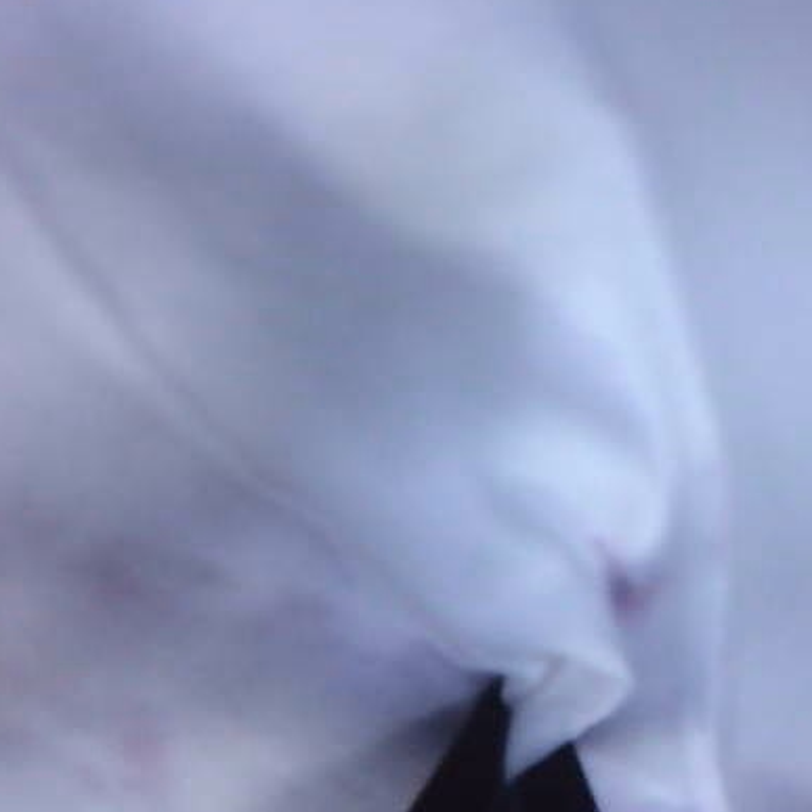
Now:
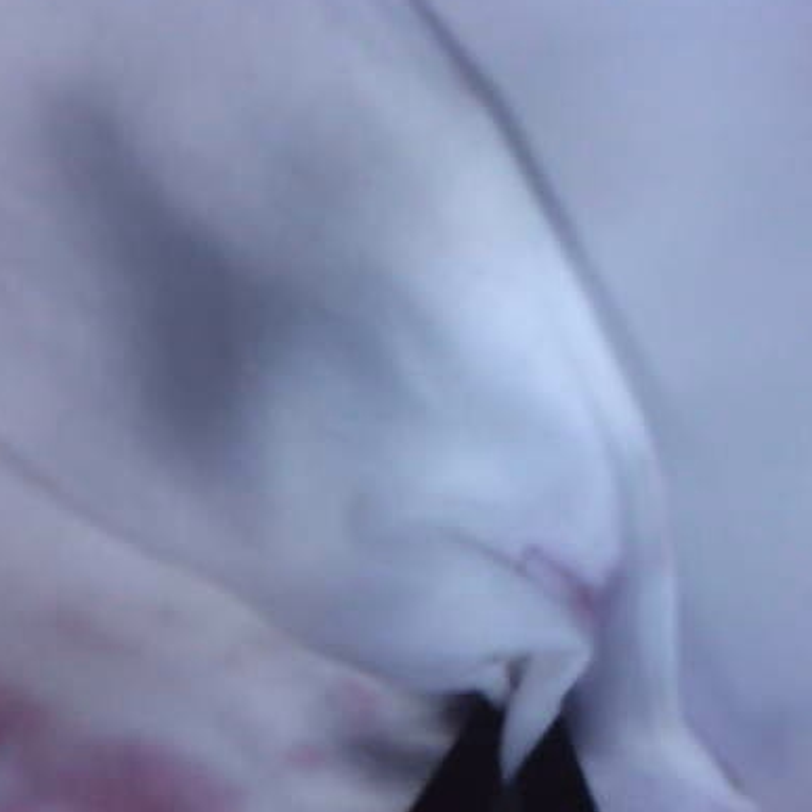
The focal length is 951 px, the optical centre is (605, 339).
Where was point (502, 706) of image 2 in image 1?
on the gripper
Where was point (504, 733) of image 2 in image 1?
on the gripper
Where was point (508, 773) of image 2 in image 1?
on the gripper
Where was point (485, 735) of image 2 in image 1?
on the gripper
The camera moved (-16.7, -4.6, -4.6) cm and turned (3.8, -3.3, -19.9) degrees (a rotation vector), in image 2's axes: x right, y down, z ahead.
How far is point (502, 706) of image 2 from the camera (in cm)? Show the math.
In image 1: it moves with the camera, so can't triangulate
Depth ~ 9.2 cm
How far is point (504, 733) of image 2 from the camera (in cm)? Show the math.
In image 1: it moves with the camera, so can't triangulate
Depth ~ 8.9 cm
